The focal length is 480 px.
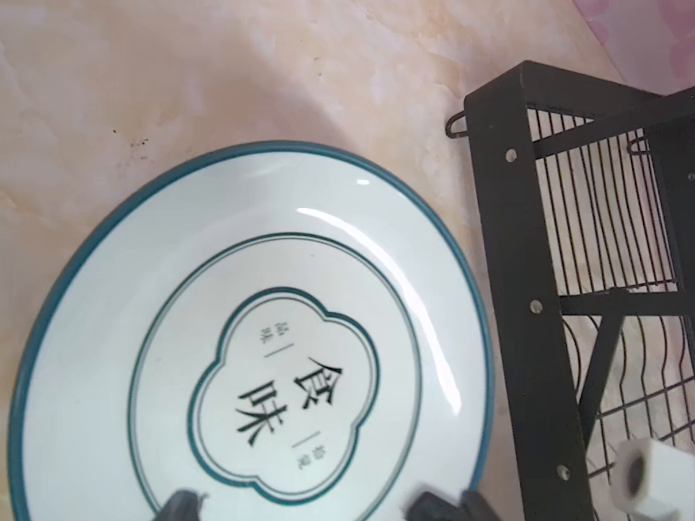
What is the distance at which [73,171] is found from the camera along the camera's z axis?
227 millimetres

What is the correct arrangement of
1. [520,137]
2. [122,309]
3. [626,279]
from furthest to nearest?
[626,279] → [520,137] → [122,309]

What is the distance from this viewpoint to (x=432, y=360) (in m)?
0.232

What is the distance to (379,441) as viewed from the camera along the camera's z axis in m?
0.226

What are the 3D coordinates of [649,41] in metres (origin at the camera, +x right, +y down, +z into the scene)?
(0.333, -0.228, 0.545)

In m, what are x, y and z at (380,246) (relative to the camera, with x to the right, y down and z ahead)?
(0.014, -0.006, 0.222)

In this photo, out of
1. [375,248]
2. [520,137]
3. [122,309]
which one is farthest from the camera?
[520,137]

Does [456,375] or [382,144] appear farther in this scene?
[382,144]

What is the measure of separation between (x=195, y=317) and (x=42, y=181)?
10.4 centimetres

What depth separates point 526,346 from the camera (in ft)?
1.069

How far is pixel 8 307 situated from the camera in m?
0.205

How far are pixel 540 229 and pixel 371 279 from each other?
0.477 ft

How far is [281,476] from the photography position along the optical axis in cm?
20.7

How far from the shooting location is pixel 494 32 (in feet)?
1.416

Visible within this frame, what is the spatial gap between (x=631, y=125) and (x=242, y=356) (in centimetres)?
23.7

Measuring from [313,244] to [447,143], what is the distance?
0.207 m

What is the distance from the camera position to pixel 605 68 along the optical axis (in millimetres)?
532

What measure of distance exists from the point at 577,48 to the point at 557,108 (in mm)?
184

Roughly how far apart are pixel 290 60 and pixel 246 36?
3.1 cm

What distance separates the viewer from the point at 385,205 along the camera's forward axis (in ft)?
0.714

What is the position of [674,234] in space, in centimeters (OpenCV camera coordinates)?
(32.7, -2.6, 50.3)

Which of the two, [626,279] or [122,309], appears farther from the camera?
[626,279]

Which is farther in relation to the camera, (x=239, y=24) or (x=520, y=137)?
(x=520, y=137)
